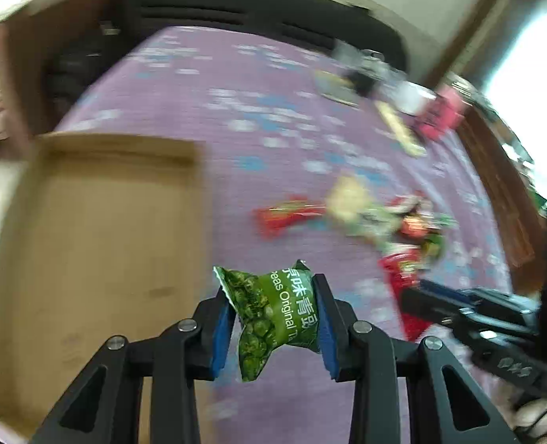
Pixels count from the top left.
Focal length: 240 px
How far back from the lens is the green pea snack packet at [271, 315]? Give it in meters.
0.103 m from the camera.
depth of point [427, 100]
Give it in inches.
17.4 in from the camera.
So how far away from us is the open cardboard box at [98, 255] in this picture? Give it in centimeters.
It's roughly 17.0 cm from the lens.
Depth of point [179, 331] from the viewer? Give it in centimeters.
7.2 cm from the camera.
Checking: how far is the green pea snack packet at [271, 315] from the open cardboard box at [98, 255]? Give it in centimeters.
~16.5 cm
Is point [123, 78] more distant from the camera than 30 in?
no
